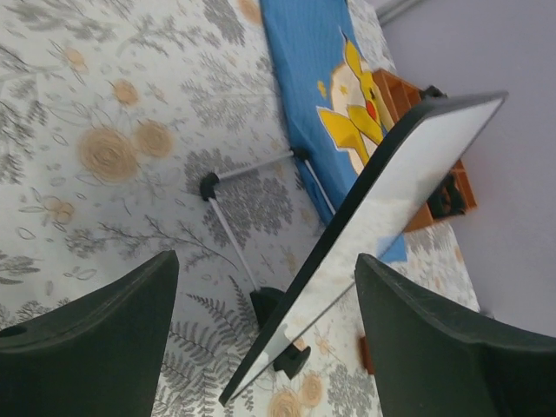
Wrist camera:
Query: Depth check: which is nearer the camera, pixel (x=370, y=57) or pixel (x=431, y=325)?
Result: pixel (x=431, y=325)
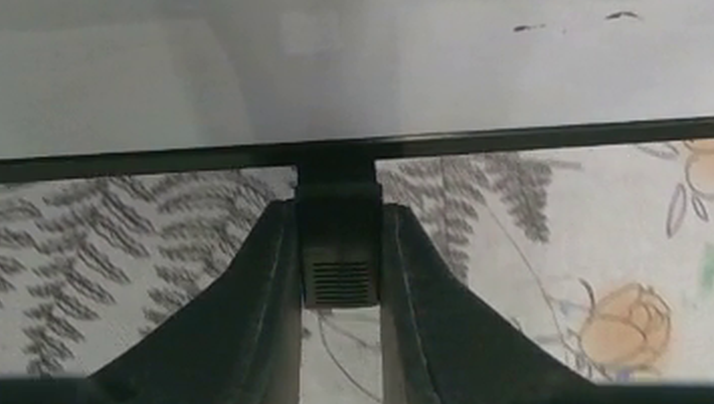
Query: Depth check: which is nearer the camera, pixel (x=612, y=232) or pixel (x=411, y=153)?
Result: pixel (x=411, y=153)
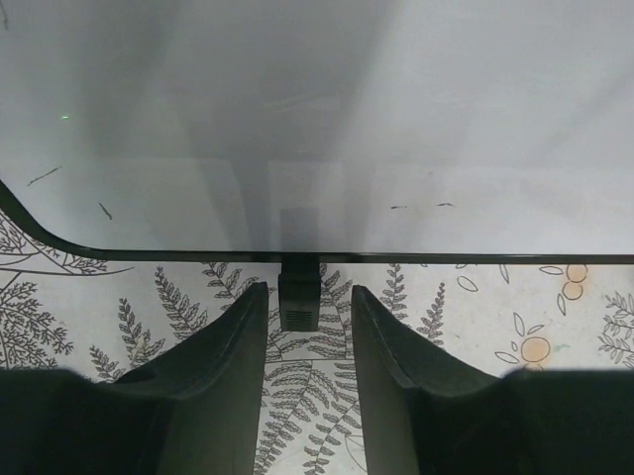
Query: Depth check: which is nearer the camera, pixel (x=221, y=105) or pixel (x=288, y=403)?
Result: pixel (x=221, y=105)
